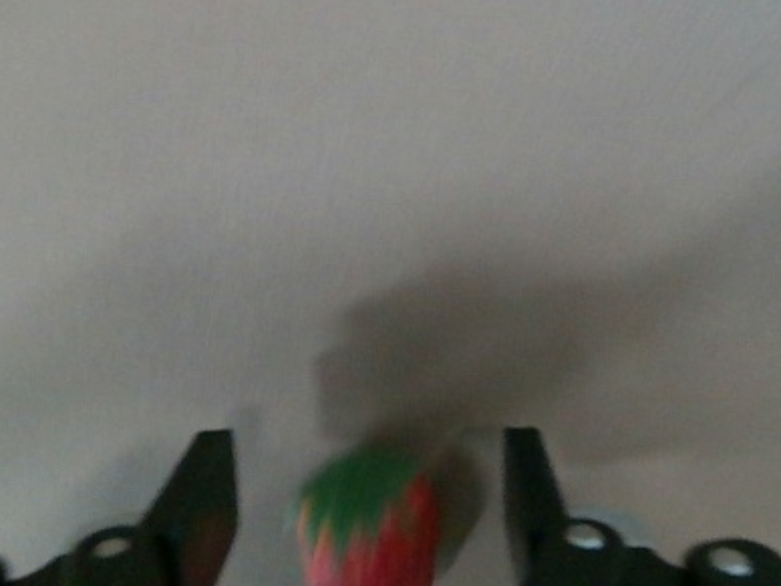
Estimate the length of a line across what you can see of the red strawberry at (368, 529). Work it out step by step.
True size ≈ 2.8 cm
Opposite edges: (298, 529), (437, 529)
Apparent size = 437 − 298 = 139 px
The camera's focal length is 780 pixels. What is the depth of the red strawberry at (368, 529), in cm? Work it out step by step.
Distance from the camera = focal length × true size ÷ apparent size = 780 × 2.8 ÷ 139 = 15.7 cm
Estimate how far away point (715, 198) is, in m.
0.154
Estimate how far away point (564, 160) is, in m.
0.159
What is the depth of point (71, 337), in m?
0.188
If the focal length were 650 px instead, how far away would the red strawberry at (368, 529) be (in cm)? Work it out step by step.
Distance from the camera = focal length × true size ÷ apparent size = 650 × 2.8 ÷ 139 = 13.1 cm
